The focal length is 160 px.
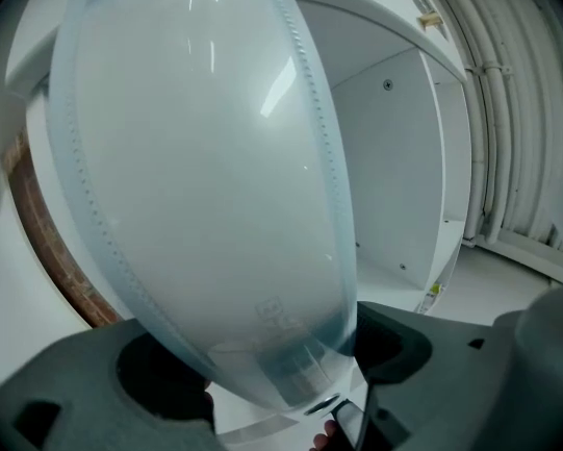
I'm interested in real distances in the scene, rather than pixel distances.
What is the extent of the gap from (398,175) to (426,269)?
167 millimetres

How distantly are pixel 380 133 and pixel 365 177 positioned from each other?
81 millimetres

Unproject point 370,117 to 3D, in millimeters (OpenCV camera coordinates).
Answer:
(131, -160, 186)

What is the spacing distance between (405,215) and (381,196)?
0.05m

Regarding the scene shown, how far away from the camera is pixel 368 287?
0.28 meters

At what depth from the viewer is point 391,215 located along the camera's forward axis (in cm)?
23.6

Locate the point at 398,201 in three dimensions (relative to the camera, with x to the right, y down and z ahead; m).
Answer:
(0.185, -0.039, 0.214)

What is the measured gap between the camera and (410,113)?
0.14 m

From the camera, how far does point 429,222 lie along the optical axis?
0.580ft

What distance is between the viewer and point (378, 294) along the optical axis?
26.0cm

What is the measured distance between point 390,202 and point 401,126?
12.0 centimetres

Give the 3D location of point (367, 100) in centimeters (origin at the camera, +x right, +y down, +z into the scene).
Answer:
(12.4, -18.1, 17.4)

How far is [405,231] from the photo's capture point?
22.2cm

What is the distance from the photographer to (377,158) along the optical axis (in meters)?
0.21

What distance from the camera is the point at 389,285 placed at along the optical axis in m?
0.26

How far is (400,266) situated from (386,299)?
0.232 ft

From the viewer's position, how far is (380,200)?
0.25m
